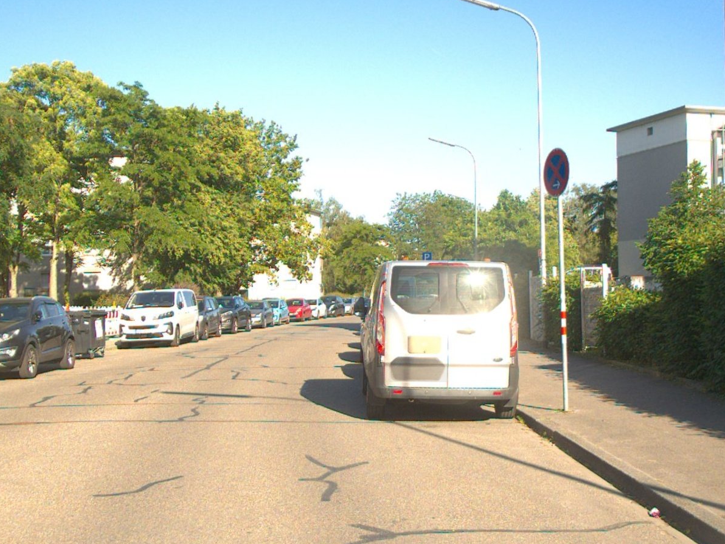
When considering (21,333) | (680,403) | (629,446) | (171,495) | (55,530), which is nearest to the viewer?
(55,530)

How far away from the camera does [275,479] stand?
27.4 feet

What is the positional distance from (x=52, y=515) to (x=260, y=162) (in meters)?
68.0

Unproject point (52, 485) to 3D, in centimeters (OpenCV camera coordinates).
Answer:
(-257, 168, 808)

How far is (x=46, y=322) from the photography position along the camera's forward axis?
21.3 metres

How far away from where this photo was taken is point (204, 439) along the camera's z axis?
35.4ft

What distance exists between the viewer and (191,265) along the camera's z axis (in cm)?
7165

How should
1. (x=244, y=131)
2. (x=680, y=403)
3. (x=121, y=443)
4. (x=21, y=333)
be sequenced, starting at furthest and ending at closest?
(x=244, y=131) > (x=21, y=333) > (x=680, y=403) > (x=121, y=443)

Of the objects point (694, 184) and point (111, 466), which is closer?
point (111, 466)

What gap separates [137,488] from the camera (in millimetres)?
7987

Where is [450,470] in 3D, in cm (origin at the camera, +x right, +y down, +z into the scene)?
(80, 171, 885)

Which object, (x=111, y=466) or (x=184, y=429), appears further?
(x=184, y=429)

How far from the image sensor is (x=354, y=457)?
960cm

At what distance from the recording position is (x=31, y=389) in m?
17.4

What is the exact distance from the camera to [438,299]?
39.7 feet

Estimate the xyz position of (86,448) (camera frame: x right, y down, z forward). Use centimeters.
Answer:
(-285, 173, 1005)

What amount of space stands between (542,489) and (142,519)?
322 centimetres

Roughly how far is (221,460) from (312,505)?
7.09ft

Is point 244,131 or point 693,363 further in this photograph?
point 244,131

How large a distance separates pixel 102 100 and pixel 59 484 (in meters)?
48.2

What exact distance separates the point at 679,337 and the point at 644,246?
6651cm

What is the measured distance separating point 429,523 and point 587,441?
11.6 ft

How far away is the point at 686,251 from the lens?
50.5 ft
